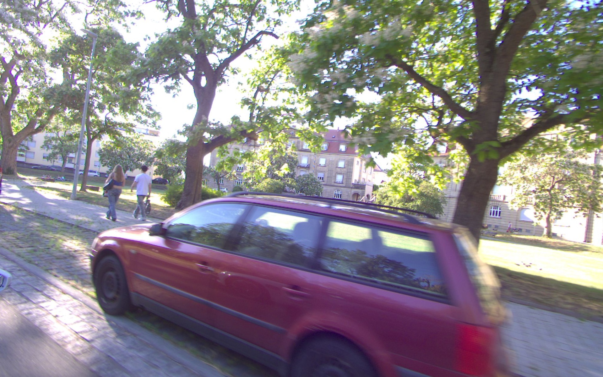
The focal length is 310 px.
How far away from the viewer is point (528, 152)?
11310mm

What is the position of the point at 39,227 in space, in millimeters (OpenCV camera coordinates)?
(-6297, 715, 7416)

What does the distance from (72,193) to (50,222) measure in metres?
9.13

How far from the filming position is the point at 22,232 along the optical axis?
682 cm

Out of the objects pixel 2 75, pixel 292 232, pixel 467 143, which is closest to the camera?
pixel 292 232

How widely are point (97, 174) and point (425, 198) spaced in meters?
69.3

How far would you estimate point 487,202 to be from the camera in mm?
7118

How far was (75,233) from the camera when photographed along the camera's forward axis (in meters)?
7.22

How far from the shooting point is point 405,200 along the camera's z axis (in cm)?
4611

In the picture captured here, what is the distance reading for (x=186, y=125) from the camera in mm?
11960

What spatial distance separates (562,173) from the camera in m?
34.5

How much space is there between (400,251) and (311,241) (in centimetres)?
113

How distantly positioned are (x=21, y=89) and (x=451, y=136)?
32.6 meters

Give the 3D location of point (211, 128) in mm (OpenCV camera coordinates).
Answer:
(-3014, -2152, 10182)

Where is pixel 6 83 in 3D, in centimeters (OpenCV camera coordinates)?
(-2356, -869, 2466)

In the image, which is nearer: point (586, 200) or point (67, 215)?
point (67, 215)

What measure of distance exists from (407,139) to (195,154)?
7739mm

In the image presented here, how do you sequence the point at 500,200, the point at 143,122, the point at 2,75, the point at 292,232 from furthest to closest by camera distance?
the point at 500,200, the point at 2,75, the point at 143,122, the point at 292,232

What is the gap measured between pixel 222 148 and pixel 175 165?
58.1 meters

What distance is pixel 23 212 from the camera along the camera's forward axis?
362 inches

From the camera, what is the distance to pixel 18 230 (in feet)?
22.4

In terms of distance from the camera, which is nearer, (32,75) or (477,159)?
(477,159)

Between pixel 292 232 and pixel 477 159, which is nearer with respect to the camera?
pixel 292 232
